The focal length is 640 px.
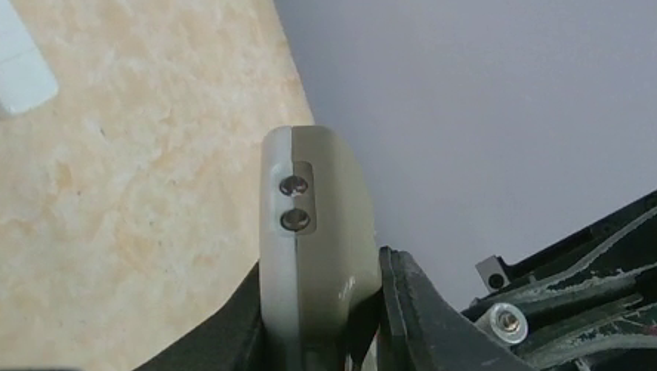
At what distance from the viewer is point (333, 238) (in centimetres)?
11.1

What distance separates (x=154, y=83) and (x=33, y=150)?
157 mm

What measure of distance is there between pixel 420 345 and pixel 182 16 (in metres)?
0.60

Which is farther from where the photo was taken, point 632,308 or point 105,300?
point 105,300

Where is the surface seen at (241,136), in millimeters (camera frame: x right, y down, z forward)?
(-92, -52, 681)

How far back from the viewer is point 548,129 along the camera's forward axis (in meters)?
0.79

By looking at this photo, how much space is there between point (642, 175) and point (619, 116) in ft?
0.25

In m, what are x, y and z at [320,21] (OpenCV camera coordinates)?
(-0.011, -0.224, 0.872)

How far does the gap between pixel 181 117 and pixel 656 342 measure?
0.49m

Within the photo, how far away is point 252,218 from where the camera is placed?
0.66 meters

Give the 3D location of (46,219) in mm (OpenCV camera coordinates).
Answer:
(-193, 23, 438)

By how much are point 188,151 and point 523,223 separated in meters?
0.45

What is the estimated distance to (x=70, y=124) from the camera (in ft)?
1.57

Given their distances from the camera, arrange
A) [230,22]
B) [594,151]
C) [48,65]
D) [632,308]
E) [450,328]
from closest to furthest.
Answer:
1. [450,328]
2. [632,308]
3. [48,65]
4. [230,22]
5. [594,151]

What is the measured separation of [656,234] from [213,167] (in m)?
0.47

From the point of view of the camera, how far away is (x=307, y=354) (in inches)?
4.24

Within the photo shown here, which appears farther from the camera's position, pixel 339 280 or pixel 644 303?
pixel 644 303

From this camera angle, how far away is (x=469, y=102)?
81.6cm

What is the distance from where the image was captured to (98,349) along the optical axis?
44.7 cm

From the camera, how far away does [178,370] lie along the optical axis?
3.31 inches

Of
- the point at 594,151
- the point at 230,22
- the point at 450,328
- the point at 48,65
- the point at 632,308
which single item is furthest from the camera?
the point at 594,151

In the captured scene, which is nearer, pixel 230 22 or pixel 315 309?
pixel 315 309

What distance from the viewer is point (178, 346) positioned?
3.68 inches
